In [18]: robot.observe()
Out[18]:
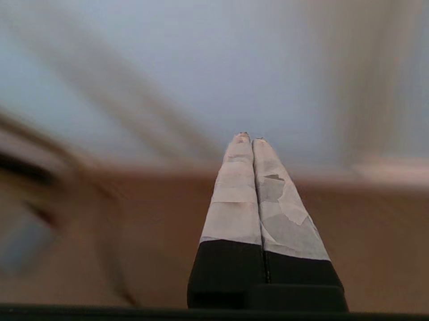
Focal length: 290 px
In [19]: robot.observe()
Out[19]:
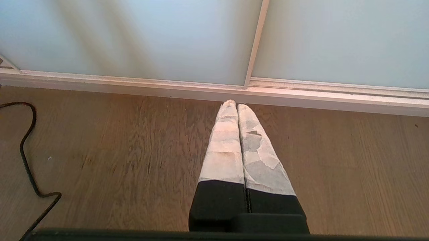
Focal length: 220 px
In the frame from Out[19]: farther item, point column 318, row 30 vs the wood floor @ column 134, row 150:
The wood floor @ column 134, row 150
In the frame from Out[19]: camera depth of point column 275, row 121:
0.789 m
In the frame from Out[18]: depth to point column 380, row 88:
0.368 m
